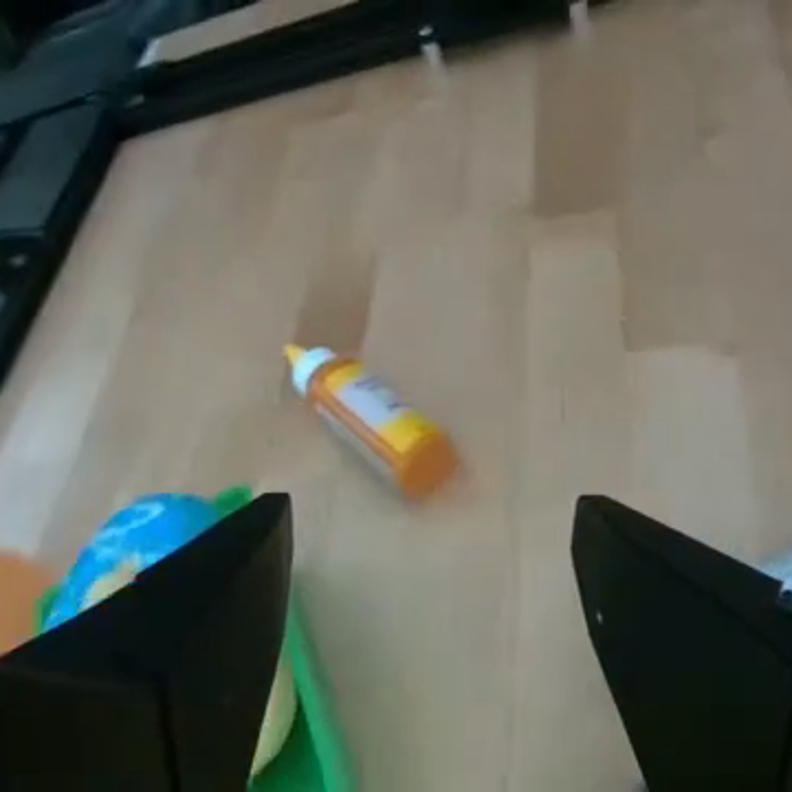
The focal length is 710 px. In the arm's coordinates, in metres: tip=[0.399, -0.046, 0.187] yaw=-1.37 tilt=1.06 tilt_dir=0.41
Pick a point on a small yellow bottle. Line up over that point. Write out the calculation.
Small yellow bottle: pixel (370, 423)
Spot straight below the gripper: (587, 774)
Gap right in the picture ≈ -0.066 m
Gap up in the picture ≈ 0.145 m
Picture right, in the arm's axes = (cos(yaw), sin(yaw)) = (cos(-1.37), sin(-1.37)) = (0.199, -0.980)
Picture up, in the arm's axes = (-sin(yaw), cos(yaw)) = (0.980, 0.199)
Move = gap right × picture right + gap up × picture up = -0.066 × (0.199, -0.980) + 0.145 × (0.980, 0.199) = (0.129, 0.094) m
New position = tip + move = (0.399, -0.046) + (0.129, 0.094) = (0.528, 0.048) m
Distance to move = √(0.129² + 0.094²) = 0.160 m
Already lined up (within 0.02 m)? 0.160 ≥ 0.02, so no
